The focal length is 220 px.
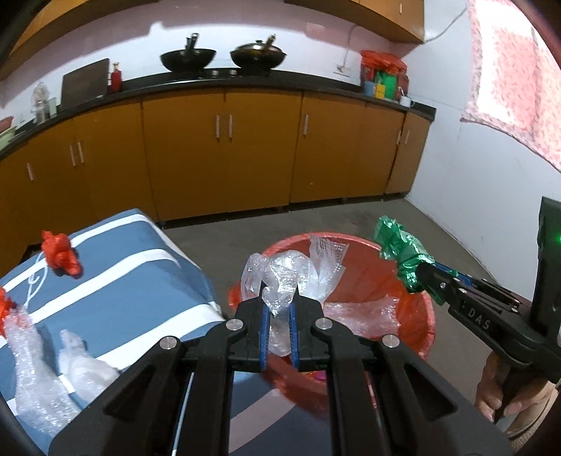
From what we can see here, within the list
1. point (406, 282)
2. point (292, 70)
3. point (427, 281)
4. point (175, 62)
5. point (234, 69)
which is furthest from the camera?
point (292, 70)

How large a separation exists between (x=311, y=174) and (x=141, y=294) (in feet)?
3.728

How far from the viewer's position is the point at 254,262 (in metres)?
0.127

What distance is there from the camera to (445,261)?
1.077m

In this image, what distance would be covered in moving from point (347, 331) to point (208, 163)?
1.041m

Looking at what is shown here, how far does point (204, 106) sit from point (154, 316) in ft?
2.940

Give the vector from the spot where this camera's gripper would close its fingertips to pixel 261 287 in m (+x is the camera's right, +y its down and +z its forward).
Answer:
(-0.009, -0.004, -0.023)

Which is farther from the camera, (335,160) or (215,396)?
(335,160)

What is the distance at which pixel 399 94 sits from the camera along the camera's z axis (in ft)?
4.353

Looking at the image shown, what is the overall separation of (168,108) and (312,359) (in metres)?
1.019

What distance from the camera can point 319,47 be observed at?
3.999ft

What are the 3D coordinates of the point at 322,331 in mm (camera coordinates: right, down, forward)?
(16, 39, 74)

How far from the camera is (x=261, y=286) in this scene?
0.363ft

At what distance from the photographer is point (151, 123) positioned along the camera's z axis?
756mm

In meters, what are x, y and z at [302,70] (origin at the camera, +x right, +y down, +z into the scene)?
(0.166, -1.184, 1.309)

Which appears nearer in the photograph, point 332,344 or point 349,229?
point 332,344

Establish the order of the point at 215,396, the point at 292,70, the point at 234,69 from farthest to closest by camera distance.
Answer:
the point at 292,70, the point at 234,69, the point at 215,396

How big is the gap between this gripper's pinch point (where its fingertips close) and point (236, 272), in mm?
855

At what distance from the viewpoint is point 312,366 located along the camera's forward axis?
6.6 centimetres

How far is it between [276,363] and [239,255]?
865mm

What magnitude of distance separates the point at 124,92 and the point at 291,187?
103.3cm

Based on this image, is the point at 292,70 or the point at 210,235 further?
the point at 292,70

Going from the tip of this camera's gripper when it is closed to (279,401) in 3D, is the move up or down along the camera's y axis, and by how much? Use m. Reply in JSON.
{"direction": "down", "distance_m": 0.129}

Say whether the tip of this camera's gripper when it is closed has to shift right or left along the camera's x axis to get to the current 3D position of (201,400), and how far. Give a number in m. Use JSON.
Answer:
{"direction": "left", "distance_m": 0.021}

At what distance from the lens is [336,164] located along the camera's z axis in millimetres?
1247

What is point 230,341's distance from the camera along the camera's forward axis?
70 mm

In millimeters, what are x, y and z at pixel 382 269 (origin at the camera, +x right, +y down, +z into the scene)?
(185, 75, 356)
